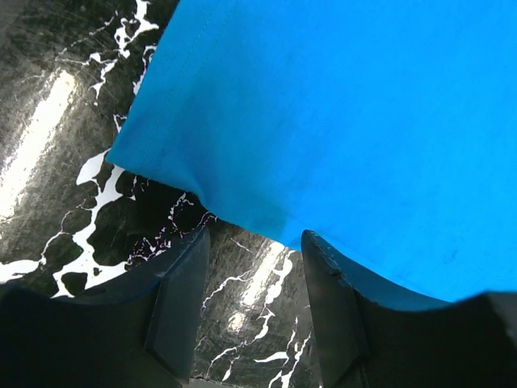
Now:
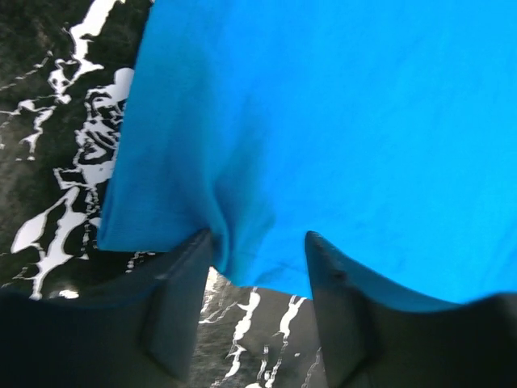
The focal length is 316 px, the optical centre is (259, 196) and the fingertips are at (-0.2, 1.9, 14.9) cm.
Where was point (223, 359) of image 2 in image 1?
[254, 320]
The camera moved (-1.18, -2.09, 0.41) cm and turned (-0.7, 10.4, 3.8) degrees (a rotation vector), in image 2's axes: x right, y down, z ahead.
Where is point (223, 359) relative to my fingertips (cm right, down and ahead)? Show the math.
Match in image 1: (254, 320)
Lens distortion: small
With the camera's turn undone = (254, 320) rotated by (0.7, -10.4, -3.8) degrees = (204, 320)
Shift in y = 320 - 359 = -39 px
Pixels from centre = 320 - 196 = 124 px
Depth = (focal length * move down - pixels from centre * move ahead) / shift = (316 * (-2.09) - 124 * 0.41) / (-39) = (-660.44 - 50.84) / (-39) = -711.28 / (-39) = 18.2 cm
Right of the camera = (x - centre x) * depth / focal length = (223 - 259) * 18.2 / 316 = -2.1 cm
Down from the camera = (y - centre y) * depth / focal length = (359 - 196) * 18.2 / 316 = 9.4 cm
From the fingertips = (right, down, depth) - fingertips = (-2.1, 9.4, 18.2) - (-0.2, 1.9, 14.9) = (-1.9, 7.5, 3.3) cm
If I closed now, would that point be between the fingertips? no
